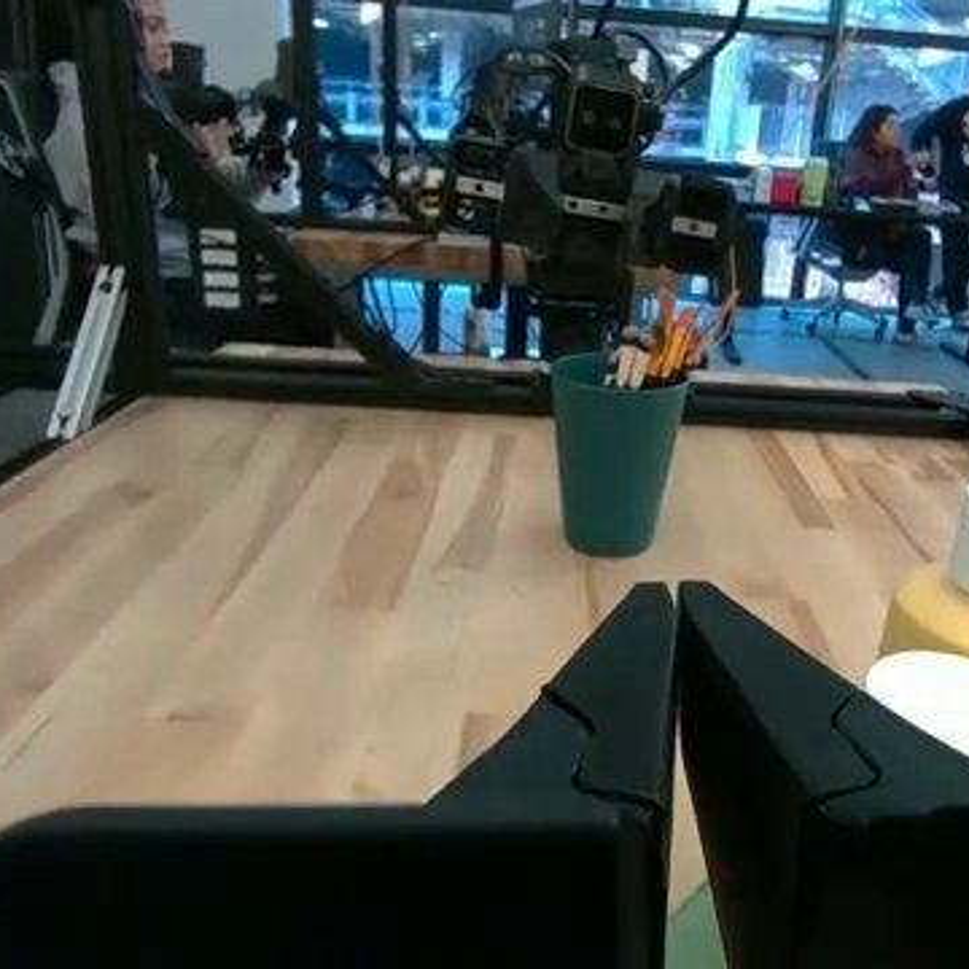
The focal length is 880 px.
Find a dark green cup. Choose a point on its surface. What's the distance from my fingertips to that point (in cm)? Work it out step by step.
Where the fingertips would meet: pixel (695, 624), depth ≈ 10.9 cm
Dark green cup: pixel (617, 426), depth ≈ 47.8 cm
Forward = object depth - fingertip depth = 47.8 - 10.9 = 36.9 cm
Right of the fingertips ≈ -0.7 cm
Down from the fingertips ≈ -4.5 cm
Total distance = √(forward² + right² + down²) = √(36.9² + (-0.7)² + (-4.5)²) = 37.2 cm
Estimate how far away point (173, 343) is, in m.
0.753
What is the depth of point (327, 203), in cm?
193.6
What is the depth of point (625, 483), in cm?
49.2
